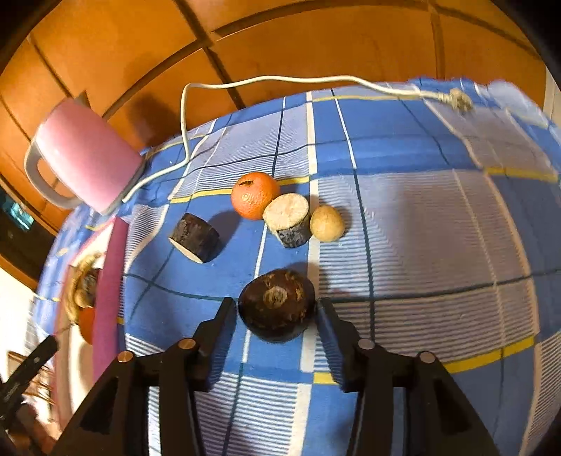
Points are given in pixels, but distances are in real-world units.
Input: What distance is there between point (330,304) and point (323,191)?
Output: Measured in 3D, the distance from point (330,304) to point (323,191) is 9.6cm.
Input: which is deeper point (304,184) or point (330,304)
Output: Between point (304,184) and point (330,304), the object deeper in the scene is point (304,184).
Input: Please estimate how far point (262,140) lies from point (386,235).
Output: Going straight from point (262,140) to point (386,235) covers 18.3cm.
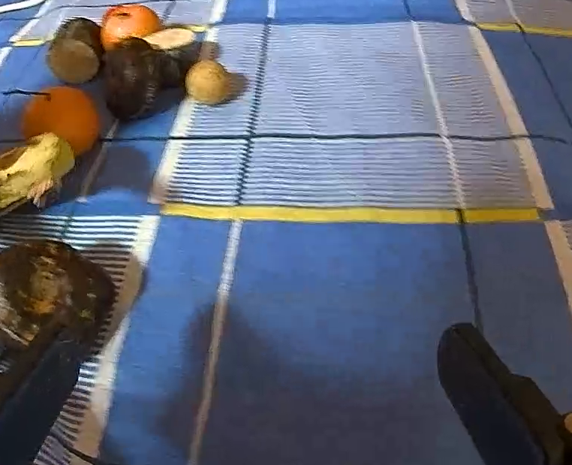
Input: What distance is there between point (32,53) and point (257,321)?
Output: Measured in 3D, the distance from point (32,53) to point (257,321) is 26.4cm.
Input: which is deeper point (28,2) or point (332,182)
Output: Between point (28,2) and point (332,182), the object deeper in the scene is point (28,2).
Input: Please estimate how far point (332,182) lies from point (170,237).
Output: Going straight from point (332,182) to point (170,237) covers 7.2cm.
